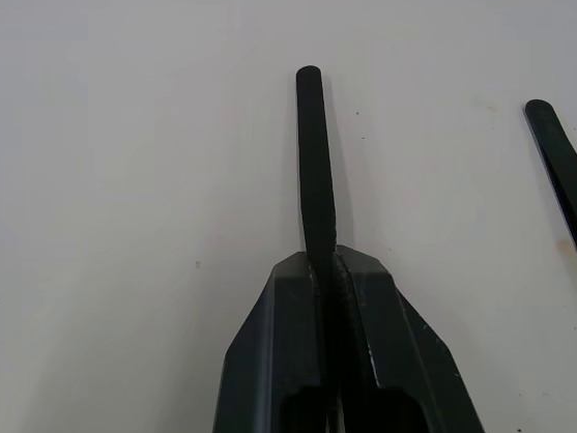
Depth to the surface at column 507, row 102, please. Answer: About 0.128 m from the camera.
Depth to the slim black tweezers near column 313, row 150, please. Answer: About 0.113 m from the camera.
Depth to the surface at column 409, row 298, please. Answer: About 0.094 m from the camera.
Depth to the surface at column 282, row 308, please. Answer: About 0.068 m from the camera.
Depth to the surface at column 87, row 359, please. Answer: About 0.087 m from the camera.
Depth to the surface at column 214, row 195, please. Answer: About 0.108 m from the camera.
